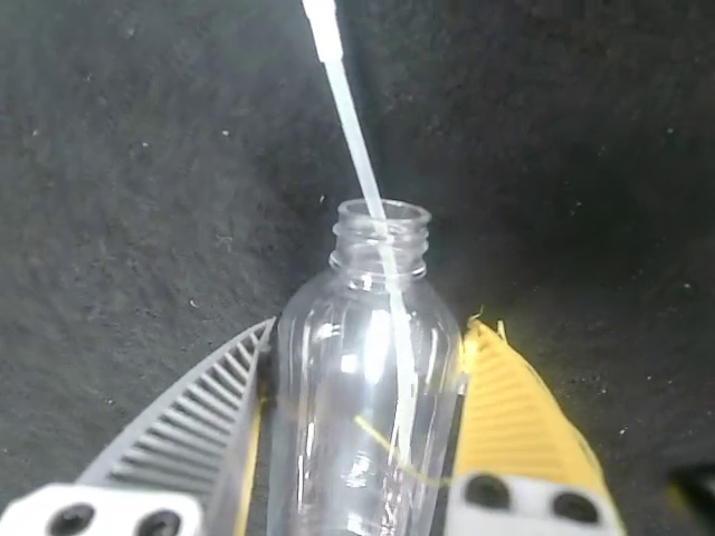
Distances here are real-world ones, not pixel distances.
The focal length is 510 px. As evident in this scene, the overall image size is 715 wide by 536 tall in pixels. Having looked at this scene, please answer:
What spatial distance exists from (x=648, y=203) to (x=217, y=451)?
0.113m

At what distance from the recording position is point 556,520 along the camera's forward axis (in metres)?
0.073

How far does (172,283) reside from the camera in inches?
5.43

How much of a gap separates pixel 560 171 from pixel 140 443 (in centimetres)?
10.7

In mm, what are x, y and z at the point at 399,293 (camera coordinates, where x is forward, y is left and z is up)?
(109, -12, -7)

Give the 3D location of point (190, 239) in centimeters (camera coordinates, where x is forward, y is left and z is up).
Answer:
(13.2, 4.0, 0.6)

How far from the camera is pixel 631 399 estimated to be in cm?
14.7

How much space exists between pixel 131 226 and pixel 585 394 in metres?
0.134

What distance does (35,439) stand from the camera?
0.535 ft

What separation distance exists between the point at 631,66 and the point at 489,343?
2.73 inches

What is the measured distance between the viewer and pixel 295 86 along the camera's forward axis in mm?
117

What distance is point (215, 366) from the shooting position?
109 millimetres

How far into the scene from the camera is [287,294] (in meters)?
0.139

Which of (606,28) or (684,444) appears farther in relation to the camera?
(684,444)

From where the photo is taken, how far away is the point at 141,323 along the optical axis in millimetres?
143

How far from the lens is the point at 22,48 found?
116 millimetres

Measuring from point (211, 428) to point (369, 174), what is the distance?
0.068 meters

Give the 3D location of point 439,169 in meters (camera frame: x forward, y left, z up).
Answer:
(0.123, -0.023, 0.022)

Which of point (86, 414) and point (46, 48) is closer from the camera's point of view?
point (46, 48)

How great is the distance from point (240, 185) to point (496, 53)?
2.62 inches

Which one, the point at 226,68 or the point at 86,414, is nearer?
the point at 226,68
